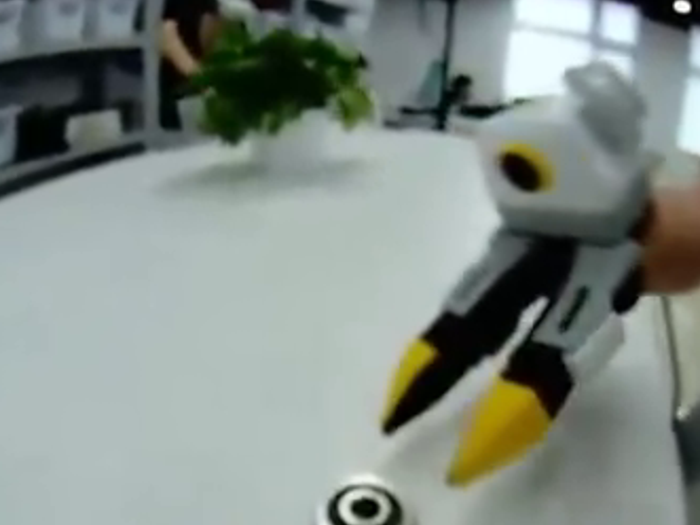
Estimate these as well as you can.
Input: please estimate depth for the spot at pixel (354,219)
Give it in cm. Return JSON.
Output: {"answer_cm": 57.8}
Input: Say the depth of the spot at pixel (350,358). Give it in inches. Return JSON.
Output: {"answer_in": 11.5}
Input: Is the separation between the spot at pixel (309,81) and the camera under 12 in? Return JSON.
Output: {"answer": false}
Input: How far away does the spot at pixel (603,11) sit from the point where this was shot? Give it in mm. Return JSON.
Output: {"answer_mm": 3909}
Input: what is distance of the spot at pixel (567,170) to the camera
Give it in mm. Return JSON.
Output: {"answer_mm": 179}
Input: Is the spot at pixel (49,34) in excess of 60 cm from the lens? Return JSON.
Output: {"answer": true}
